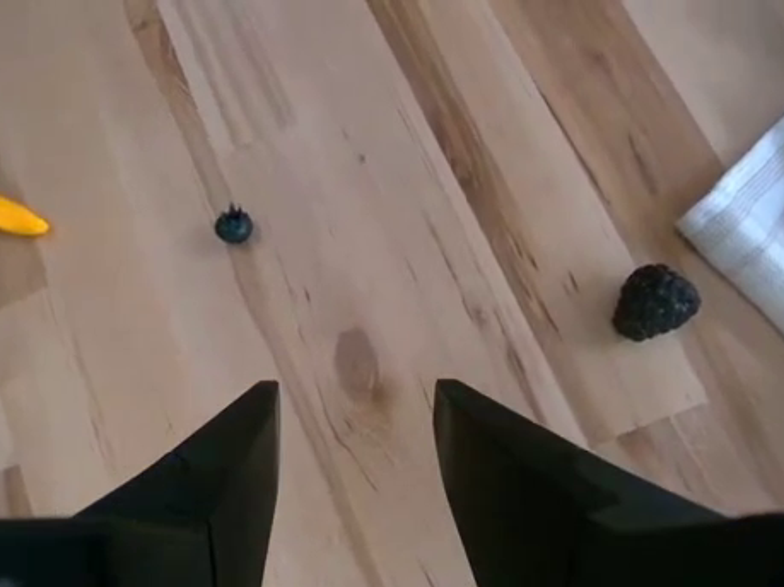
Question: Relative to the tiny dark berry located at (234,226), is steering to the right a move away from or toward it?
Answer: away from

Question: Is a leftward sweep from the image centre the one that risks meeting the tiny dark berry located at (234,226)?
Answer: yes

